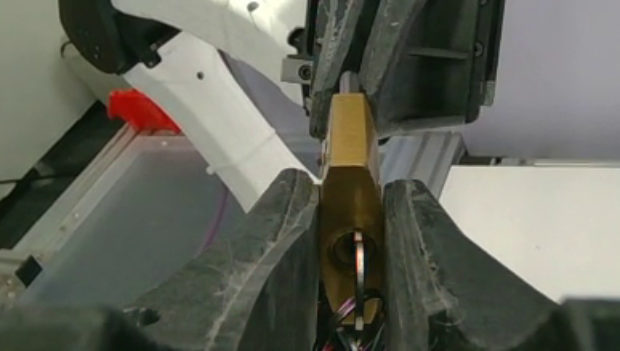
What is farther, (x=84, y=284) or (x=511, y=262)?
(x=84, y=284)

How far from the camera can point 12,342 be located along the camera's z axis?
0.113 ft

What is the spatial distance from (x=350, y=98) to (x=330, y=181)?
0.102ft

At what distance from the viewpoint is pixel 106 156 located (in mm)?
1109

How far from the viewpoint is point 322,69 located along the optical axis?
0.601 ft

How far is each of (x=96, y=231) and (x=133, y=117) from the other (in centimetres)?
22.1

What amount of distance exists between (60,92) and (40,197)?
446 millimetres

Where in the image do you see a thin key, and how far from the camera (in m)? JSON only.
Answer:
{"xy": [358, 266], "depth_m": 0.127}

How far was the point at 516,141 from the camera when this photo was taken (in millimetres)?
819

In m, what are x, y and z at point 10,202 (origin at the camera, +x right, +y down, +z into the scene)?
(-1.033, 0.087, 2.506)

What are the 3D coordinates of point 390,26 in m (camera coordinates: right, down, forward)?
(0.023, -0.042, 0.192)

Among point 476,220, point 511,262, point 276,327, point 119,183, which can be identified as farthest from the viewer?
point 119,183

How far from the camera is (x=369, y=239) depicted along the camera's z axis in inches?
5.06

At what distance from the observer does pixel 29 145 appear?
8.593ft

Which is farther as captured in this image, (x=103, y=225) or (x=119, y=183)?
(x=119, y=183)

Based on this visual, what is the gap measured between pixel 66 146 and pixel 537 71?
233.1cm

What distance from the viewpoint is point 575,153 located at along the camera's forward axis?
79.6 centimetres

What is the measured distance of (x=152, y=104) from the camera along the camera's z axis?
3.503ft
